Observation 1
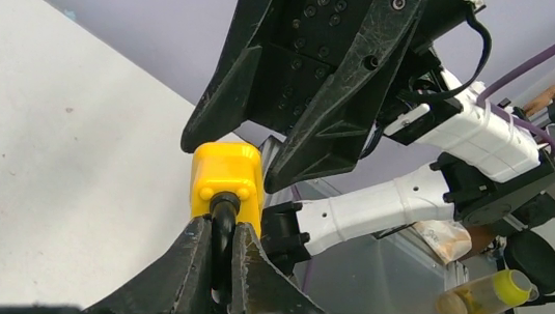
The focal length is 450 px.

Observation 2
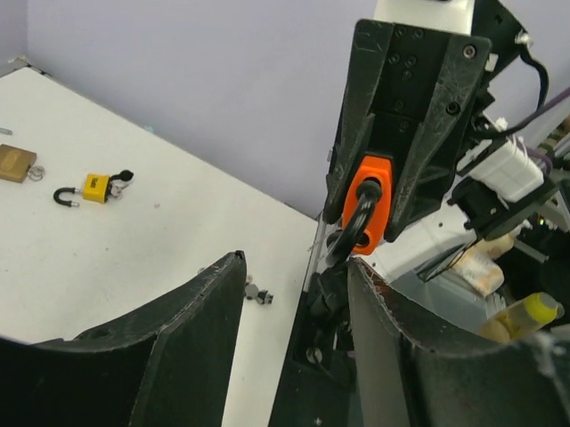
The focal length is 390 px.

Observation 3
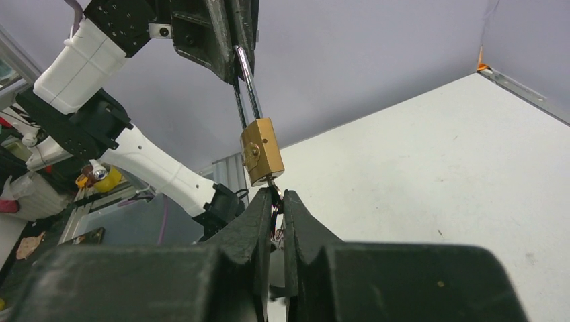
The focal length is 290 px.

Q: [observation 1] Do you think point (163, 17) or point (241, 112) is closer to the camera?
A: Point (241, 112).
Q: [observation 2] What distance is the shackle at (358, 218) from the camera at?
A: 5.6in.
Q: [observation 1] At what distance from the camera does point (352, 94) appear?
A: 8.6in.
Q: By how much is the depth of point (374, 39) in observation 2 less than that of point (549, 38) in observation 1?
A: 21.3in.
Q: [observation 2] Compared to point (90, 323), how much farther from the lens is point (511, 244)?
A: 21.3in.
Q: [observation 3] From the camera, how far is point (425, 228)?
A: 21.5in.
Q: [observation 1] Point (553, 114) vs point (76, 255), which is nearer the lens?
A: Point (76, 255).
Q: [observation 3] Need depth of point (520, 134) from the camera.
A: 24.5in.
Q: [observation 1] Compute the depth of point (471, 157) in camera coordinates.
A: 19.0in.
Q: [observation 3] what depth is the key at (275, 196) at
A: 5.5in.
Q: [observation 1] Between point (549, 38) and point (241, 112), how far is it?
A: 27.3in.
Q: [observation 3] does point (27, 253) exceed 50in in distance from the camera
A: Yes.
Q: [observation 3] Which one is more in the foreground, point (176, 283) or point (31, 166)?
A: Point (176, 283).
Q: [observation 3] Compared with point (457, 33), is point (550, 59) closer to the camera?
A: Yes.
